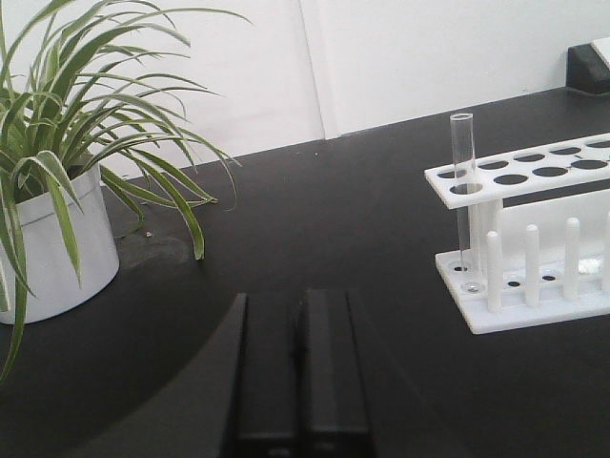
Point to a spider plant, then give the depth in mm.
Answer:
(87,114), 506 mm

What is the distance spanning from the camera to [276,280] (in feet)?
1.509

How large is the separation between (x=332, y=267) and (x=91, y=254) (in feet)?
0.824

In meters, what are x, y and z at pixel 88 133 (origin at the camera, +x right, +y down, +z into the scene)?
(-0.222, -0.081, 0.504)

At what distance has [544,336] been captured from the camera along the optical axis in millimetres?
325

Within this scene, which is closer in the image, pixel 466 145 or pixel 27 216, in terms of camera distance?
pixel 466 145

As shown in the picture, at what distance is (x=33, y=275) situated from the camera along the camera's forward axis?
1.489 ft

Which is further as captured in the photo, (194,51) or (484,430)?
(194,51)

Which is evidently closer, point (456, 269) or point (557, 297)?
point (557, 297)

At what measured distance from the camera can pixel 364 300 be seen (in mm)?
402

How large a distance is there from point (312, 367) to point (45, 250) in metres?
0.439

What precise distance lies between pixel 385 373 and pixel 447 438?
0.059 ft

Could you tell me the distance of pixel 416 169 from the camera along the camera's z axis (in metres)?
0.647

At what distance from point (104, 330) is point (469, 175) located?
0.348 metres

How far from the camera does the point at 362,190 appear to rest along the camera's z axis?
2.025 ft

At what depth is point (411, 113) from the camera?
2.818 feet

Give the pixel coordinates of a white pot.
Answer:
(57,247)

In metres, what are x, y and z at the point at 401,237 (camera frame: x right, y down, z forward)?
(0.109, 0.029, 0.485)

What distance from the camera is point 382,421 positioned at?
0.071 meters
